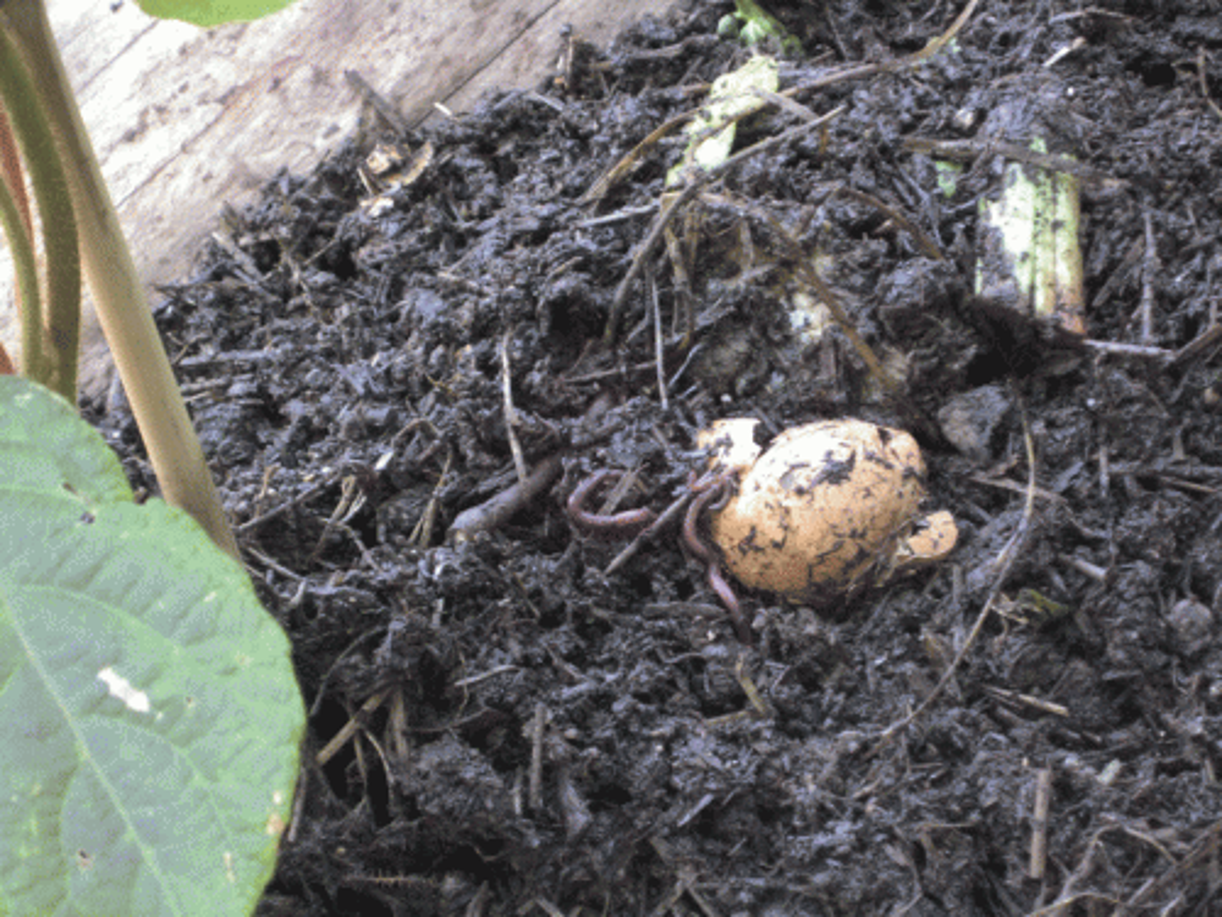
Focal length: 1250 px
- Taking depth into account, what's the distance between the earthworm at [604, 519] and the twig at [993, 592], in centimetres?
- about 10.1 cm
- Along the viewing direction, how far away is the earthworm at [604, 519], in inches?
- about 13.1 in
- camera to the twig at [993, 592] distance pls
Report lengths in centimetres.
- about 30.9 cm
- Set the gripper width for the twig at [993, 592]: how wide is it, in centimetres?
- about 0.2 cm
